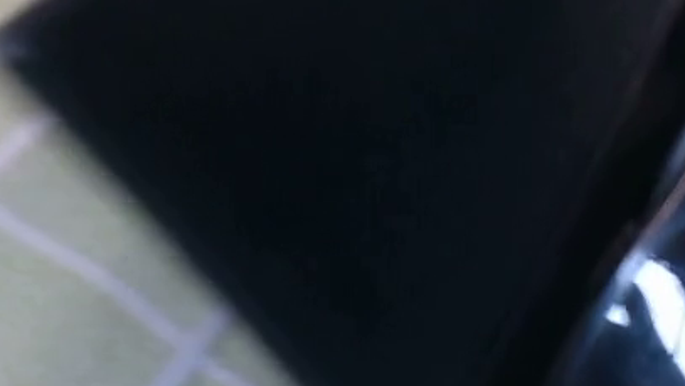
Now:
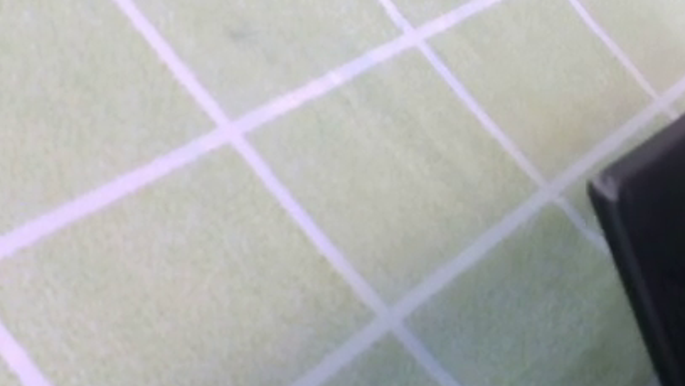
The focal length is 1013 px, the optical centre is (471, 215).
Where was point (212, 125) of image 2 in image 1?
out of view
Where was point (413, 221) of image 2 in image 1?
out of view
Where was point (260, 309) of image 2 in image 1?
out of view
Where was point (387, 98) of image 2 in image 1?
out of view
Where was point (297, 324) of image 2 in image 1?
out of view
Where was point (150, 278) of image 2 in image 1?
out of view
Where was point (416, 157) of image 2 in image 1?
out of view
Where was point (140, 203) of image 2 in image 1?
out of view
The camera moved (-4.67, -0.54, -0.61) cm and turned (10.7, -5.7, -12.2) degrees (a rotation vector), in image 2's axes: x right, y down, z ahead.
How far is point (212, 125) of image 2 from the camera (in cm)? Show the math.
Same point in image 1: out of view, so can't triangulate
Estimated depth ≈ 16.4 cm
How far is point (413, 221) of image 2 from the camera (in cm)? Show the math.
Same point in image 1: out of view, so can't triangulate
Estimated depth ≈ 17.4 cm
